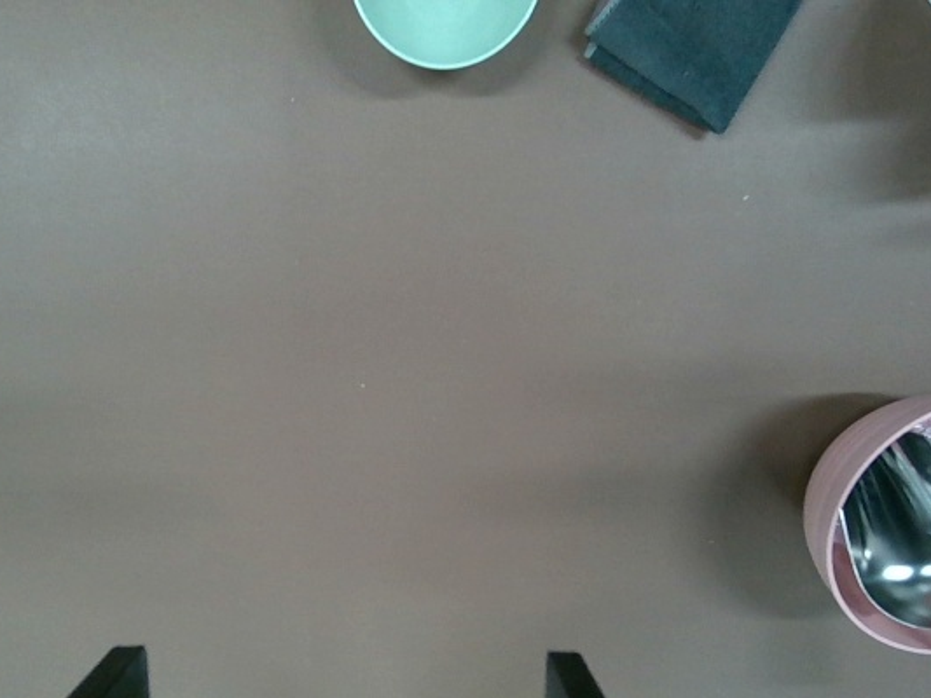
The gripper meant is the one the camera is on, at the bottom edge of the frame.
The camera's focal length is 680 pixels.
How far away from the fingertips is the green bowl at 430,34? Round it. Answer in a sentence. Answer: Right now, the green bowl at 430,34 is 43 cm from the gripper tips.
